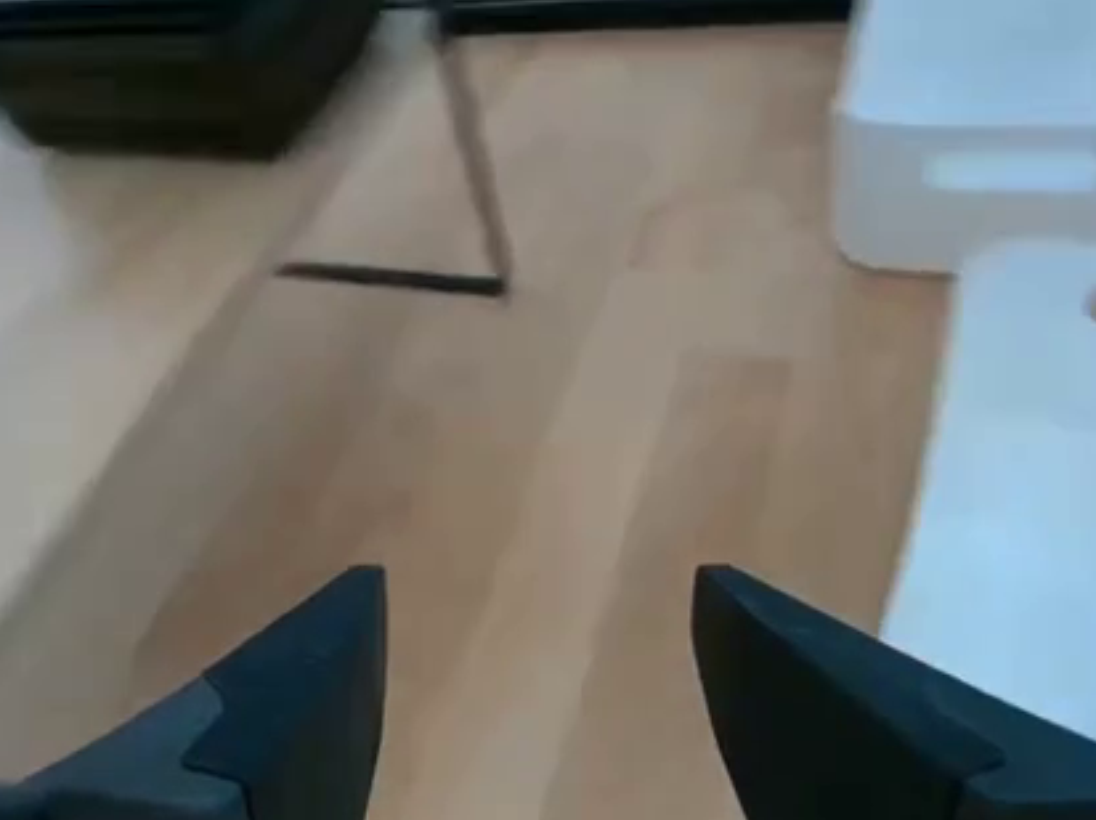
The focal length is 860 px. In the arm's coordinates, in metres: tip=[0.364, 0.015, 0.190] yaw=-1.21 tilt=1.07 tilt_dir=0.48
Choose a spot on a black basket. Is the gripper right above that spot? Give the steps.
Black basket: pixel (184, 67)
Spot straight below the gripper: below the picture
Offset right in the picture ≈ -0.100 m
Offset up in the picture ≈ 0.209 m
Picture right, in the arm's axes = (cos(yaw), sin(yaw)) = (cos(-1.21), sin(-1.21)) = (0.353, -0.936)
Picture up, in the arm's axes = (-sin(yaw), cos(yaw)) = (0.936, 0.353)
Move = offset right × picture right + offset up × picture up = -0.100 × (0.353, -0.936) + 0.209 × (0.936, 0.353) = (0.160, 0.167) m
Goal = tip + move = (0.364, 0.015) + (0.160, 0.167) = (0.524, 0.182) m
Length of the move = √(0.160² + 0.167²) = 0.231 m
Lined up (within 0.02 m)? 0.231 ≥ 0.02, so no
